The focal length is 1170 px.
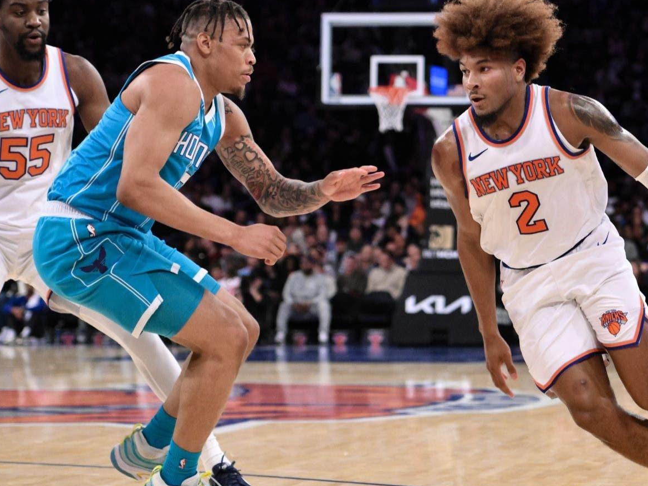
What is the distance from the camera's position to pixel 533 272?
461 cm

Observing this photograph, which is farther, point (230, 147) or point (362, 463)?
point (362, 463)

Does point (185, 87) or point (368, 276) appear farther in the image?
point (368, 276)

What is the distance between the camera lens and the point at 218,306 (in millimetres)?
4294

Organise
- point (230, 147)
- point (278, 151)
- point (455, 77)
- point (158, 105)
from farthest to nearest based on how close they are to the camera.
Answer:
point (278, 151) → point (455, 77) → point (230, 147) → point (158, 105)

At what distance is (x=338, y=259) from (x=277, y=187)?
12.1 m

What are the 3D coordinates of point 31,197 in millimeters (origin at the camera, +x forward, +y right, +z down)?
(5350, -1317, -205)

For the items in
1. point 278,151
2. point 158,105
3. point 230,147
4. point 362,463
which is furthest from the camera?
point 278,151

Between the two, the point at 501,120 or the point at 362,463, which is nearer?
the point at 501,120

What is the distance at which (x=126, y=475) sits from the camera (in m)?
4.83

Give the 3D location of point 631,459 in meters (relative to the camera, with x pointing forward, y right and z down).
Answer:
(4.31, 1.14, 0.80)

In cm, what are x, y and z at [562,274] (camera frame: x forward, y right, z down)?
(454, 93, 12)

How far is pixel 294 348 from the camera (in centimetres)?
1544

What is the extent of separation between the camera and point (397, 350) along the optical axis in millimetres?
14858

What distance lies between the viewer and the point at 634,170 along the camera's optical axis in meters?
4.38

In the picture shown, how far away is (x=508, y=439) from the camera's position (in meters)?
6.78

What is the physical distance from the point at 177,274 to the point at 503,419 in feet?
13.1

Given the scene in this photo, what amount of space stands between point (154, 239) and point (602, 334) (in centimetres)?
176

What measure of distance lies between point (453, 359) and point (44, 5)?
27.9 feet

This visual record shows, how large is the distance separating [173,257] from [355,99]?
10.2 m

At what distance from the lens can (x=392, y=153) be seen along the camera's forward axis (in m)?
22.0

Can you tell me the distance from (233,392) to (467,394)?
1.90 metres

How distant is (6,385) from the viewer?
1037cm
